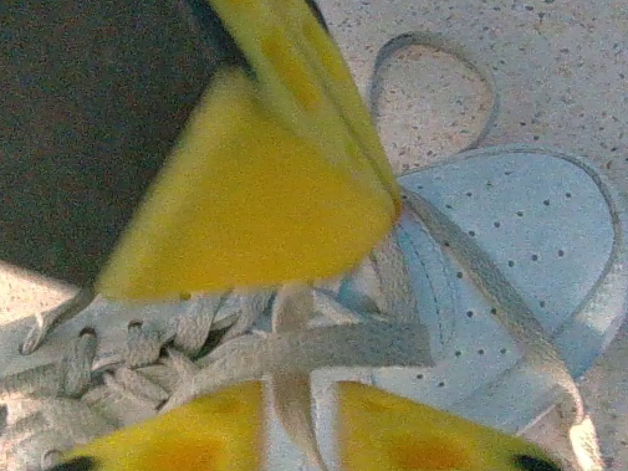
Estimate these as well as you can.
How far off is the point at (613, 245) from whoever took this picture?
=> Close to 14.2 centimetres.
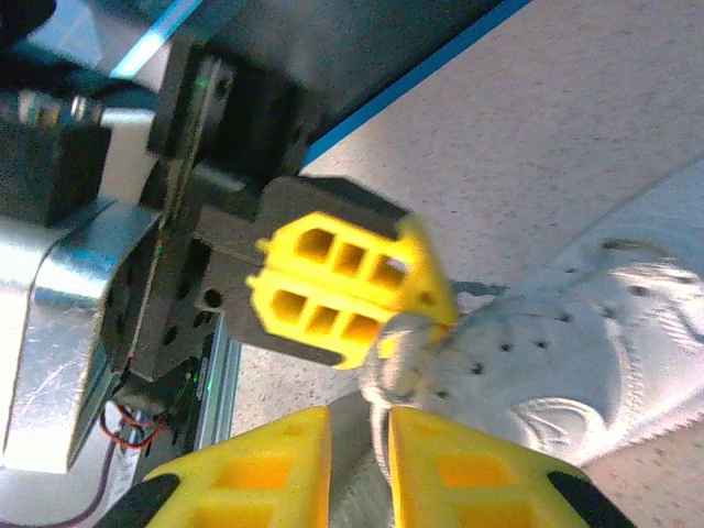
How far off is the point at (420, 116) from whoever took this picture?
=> Close to 43.8 centimetres.
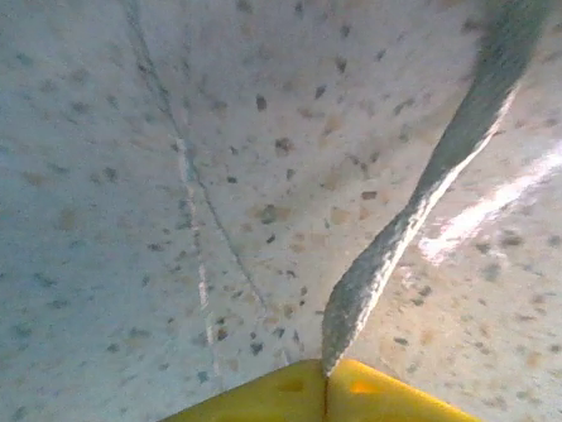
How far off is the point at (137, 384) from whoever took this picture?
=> Close to 11.2 centimetres.
